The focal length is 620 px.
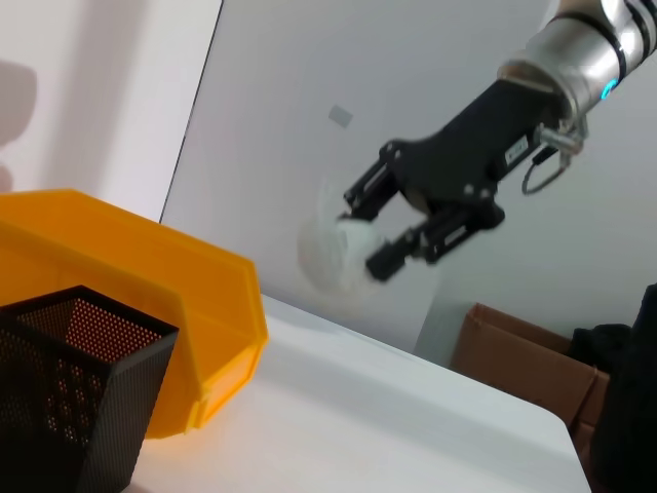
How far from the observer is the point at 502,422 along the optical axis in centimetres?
70.0

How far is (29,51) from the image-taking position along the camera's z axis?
53.5cm

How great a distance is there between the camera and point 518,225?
2.62m

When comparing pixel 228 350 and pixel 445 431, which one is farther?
pixel 445 431

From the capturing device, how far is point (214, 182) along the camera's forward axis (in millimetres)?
874

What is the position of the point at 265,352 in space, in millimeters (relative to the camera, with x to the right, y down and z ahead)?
(-60, 109, 662)

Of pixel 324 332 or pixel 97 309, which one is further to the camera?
pixel 324 332

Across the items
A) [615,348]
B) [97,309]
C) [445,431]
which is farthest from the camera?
[615,348]

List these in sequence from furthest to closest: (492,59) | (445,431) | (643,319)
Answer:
(643,319), (492,59), (445,431)

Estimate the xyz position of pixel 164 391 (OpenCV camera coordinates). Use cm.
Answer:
(-10.2, 9.2, 40.7)

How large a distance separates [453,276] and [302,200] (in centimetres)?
195.1

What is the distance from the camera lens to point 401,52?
80.2 centimetres

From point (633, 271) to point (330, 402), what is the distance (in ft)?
7.68

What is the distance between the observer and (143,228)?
0.54 meters

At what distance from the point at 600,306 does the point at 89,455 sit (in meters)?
2.63

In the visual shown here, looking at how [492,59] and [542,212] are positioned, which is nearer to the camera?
[492,59]

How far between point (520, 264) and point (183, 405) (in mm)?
2424

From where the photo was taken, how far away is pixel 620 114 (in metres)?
2.48

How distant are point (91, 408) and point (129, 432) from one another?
2.21 inches

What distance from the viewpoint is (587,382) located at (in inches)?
94.88

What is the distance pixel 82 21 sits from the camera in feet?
1.93

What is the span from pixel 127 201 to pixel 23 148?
0.745 feet

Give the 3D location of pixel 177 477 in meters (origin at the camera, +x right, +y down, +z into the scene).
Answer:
(-0.096, 0.150, 0.417)
